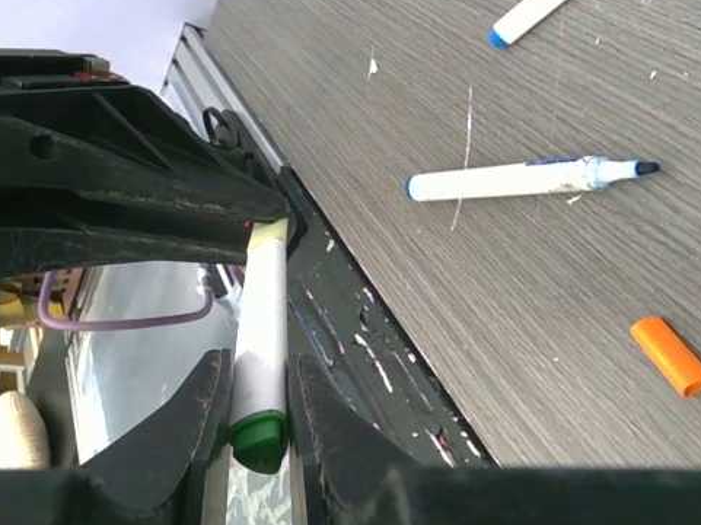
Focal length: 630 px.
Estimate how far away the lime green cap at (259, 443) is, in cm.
11.9
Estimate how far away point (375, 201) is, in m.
0.401
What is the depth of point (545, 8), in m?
0.298
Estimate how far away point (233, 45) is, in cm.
62.3
